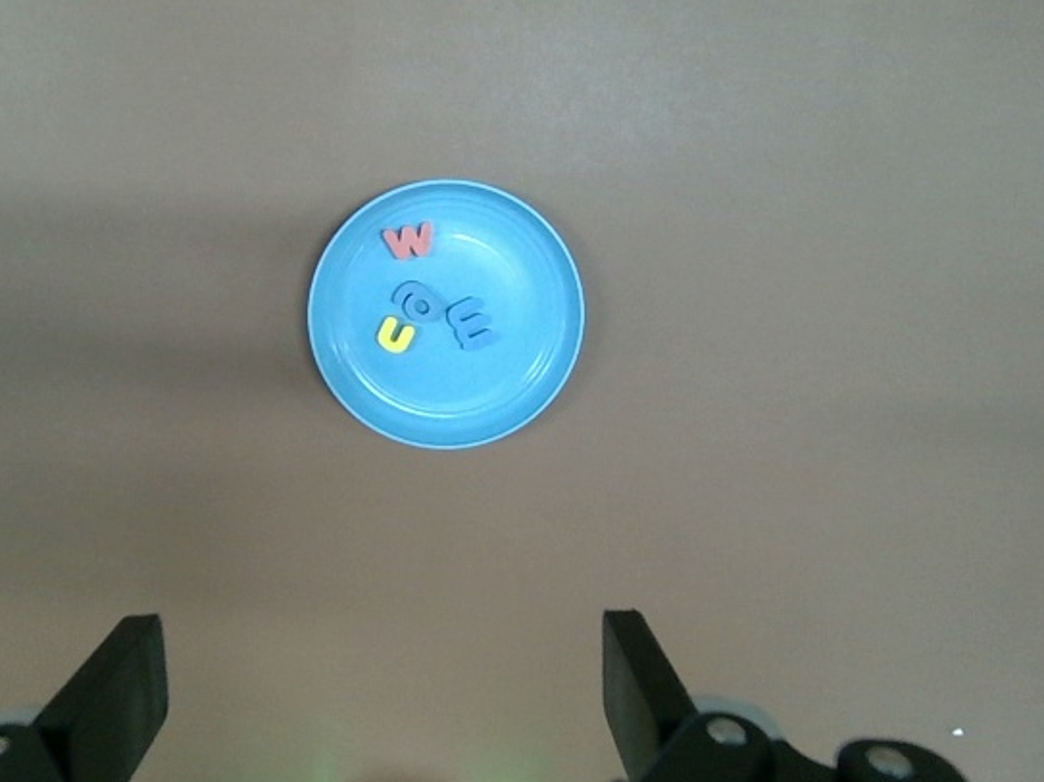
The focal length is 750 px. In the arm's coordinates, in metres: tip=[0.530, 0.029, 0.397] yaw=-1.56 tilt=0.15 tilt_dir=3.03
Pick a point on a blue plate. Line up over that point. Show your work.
Blue plate: at (445, 310)
Spot straight below the gripper: (423, 293)
Gap right in the image: about 0.015 m
Gap up in the image: about -0.013 m
Image right, in the arm's axes = (cos(yaw), sin(yaw)) = (cos(-1.56), sin(-1.56)) = (0.011, -1.000)
Image up, in the arm's axes = (-sin(yaw), cos(yaw)) = (1.000, 0.011)
Move = gap right * image right + gap up * image up = 0.015 * (0.011, -1.000) + (-0.013) * (1.000, 0.011) = (-0.013, -0.015) m
Goal = tip + move = (0.530, 0.029) + (-0.013, -0.015) = (0.517, 0.014) m
Length of the move = sqrt((-0.013)^2 + (-0.015)^2) = 0.01985 m
Already lined up (within 0.02 m)? 0.01985 < 0.02, so yes
